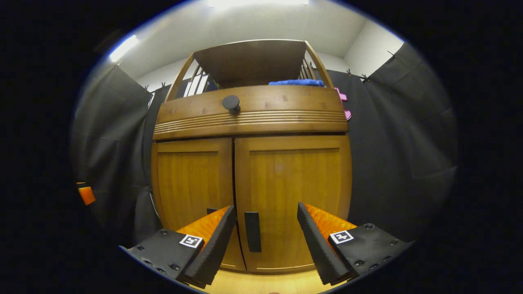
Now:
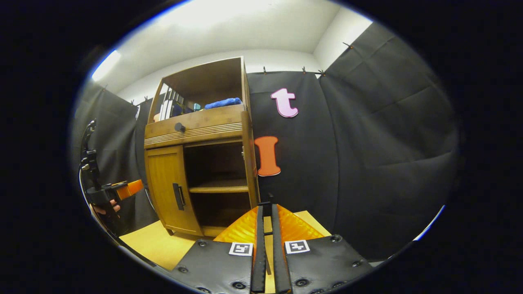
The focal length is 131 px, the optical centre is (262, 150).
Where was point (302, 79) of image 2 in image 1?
[350, 81]
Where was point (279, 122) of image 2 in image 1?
hidden
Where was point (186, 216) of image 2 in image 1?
hidden
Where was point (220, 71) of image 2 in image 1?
[275, 53]
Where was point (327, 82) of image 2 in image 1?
[372, 88]
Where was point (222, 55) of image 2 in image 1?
hidden
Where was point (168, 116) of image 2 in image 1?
[200, 93]
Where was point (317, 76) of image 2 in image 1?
[361, 80]
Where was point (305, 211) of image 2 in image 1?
hidden
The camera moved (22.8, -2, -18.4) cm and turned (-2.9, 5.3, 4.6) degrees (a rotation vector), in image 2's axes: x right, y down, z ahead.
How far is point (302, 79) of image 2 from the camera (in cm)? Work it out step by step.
Same point in image 1: (350, 81)
Lens distortion: too large to triangulate
Depth ≈ 93.5 cm
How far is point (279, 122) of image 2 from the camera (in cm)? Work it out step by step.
Same point in image 1: hidden, so can't triangulate
Depth ≈ 88.4 cm
